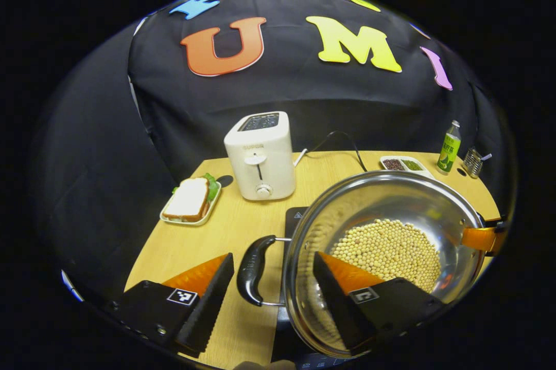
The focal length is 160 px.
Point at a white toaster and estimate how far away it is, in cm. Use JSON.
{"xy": [258, 139], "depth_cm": 24.7}
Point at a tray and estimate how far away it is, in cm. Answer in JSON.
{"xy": [177, 222], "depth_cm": 27.6}
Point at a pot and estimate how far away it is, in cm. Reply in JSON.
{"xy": [406, 197], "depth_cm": 18.4}
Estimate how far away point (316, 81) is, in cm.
39.2
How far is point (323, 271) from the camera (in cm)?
11.2
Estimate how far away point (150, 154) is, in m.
0.496
